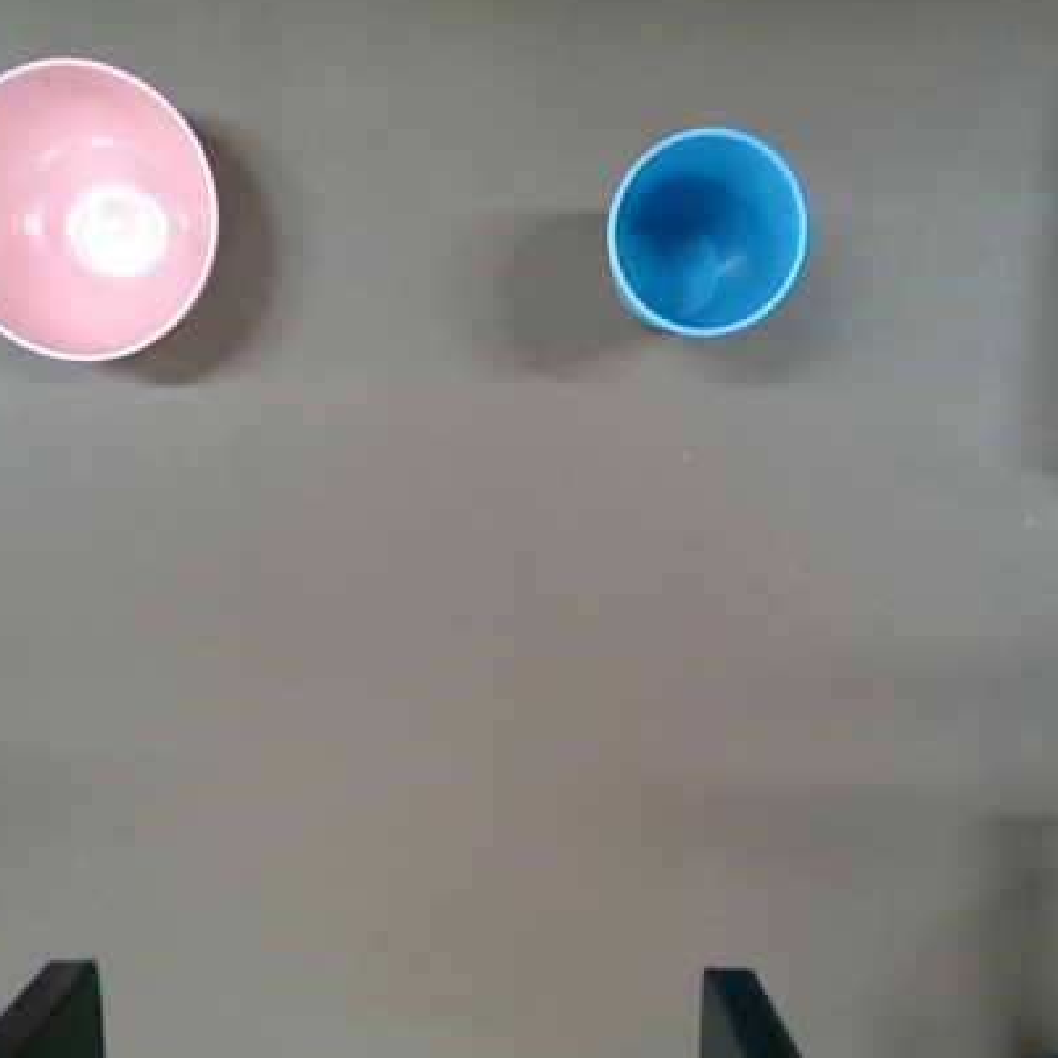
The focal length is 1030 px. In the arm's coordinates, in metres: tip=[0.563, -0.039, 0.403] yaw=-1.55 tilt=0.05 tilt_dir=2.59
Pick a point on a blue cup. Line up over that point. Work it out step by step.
Blue cup: pixel (711, 207)
Going straight down, the gripper lands at: (473, 609)
Error right in the picture ≈ 0.116 m
Error up in the picture ≈ 0.201 m
Picture right, in the arm's axes = (cos(yaw), sin(yaw)) = (cos(-1.55), sin(-1.55)) = (0.021, -1.000)
Picture up, in the arm's axes = (-sin(yaw), cos(yaw)) = (1.000, 0.021)
Move = error right * picture right + error up * picture up = 0.116 * (0.021, -1.000) + 0.201 * (1.000, 0.021) = (0.203, -0.112) m
New position = tip + move = (0.563, -0.039) + (0.203, -0.112) = (0.766, -0.151) m
Distance to move = sqrt(0.203^2 + (-0.112)^2) = 0.232 m
Lined up to begin with (within 0.02 m)? 0.232 >= 0.02, so no
